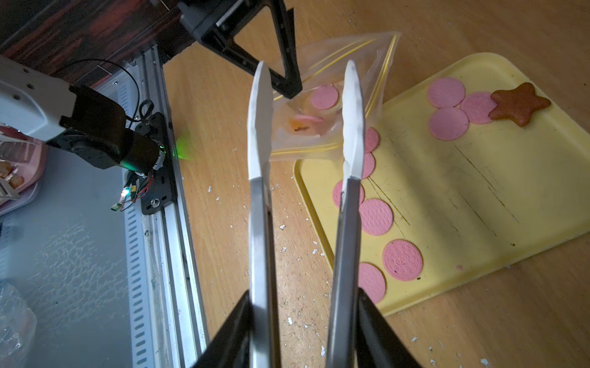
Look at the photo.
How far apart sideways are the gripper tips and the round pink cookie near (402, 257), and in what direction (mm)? right: 120 millimeters
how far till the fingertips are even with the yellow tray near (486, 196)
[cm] 14.4 centimeters
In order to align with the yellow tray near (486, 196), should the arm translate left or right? right
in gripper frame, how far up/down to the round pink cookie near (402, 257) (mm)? down: 94 millimeters
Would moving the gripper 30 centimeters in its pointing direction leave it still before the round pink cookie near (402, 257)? no
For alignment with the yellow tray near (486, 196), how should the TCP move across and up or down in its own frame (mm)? right: 213 millimeters, then down: 31 millimeters
